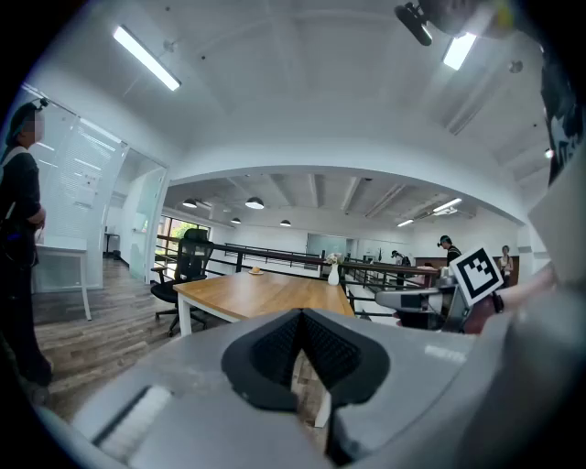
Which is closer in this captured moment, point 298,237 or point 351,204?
point 351,204

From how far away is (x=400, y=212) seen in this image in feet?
17.029

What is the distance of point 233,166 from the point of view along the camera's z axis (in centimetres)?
187.5

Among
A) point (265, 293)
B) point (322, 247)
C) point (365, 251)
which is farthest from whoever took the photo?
point (322, 247)

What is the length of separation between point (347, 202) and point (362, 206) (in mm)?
785

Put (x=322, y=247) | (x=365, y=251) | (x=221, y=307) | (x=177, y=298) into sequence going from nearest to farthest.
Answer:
1. (x=221, y=307)
2. (x=177, y=298)
3. (x=365, y=251)
4. (x=322, y=247)

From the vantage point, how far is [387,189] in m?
3.999

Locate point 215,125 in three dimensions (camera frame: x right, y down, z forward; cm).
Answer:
(-165.7, -237.8, 218.8)

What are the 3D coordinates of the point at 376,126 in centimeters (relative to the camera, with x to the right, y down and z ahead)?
(115.8, -158.5, 146.2)

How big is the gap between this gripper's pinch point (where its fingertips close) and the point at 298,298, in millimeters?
806

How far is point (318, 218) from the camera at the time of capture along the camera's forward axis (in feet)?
22.916

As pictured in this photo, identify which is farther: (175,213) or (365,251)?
(365,251)

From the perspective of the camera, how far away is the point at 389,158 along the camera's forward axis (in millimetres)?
1405

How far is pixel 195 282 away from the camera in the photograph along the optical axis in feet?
2.533

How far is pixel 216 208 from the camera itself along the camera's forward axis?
5.667 meters

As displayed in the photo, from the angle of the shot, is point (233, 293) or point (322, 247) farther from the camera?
point (322, 247)

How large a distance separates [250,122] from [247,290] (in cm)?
268.9

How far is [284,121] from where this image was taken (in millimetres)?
1780

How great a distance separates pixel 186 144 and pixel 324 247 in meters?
6.733

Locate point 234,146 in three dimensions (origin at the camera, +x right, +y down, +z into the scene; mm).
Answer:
(-1003, -1563, 1961)

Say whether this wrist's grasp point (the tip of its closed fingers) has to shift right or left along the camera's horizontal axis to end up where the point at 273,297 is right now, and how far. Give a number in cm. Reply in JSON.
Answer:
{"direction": "left", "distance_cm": 13.8}

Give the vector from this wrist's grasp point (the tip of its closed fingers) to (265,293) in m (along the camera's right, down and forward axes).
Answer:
(-0.194, 0.301, 0.742)

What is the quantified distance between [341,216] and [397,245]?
123.05 inches

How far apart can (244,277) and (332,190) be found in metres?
4.959

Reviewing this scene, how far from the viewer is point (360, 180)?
157.55 inches

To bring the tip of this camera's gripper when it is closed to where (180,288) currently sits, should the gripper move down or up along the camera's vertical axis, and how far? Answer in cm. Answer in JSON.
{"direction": "down", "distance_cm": 22.5}

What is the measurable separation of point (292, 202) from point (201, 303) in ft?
21.734
